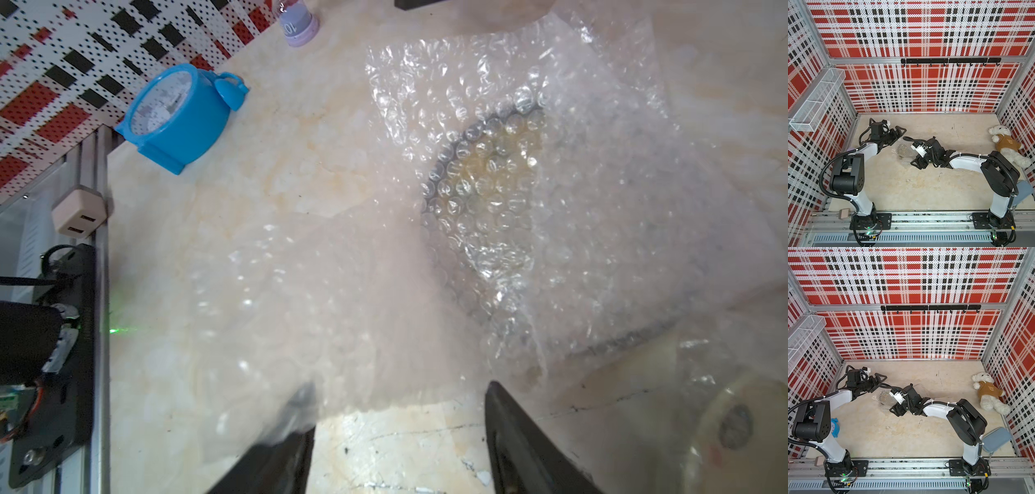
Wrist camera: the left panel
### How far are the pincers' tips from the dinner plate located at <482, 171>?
Something like 15 centimetres.

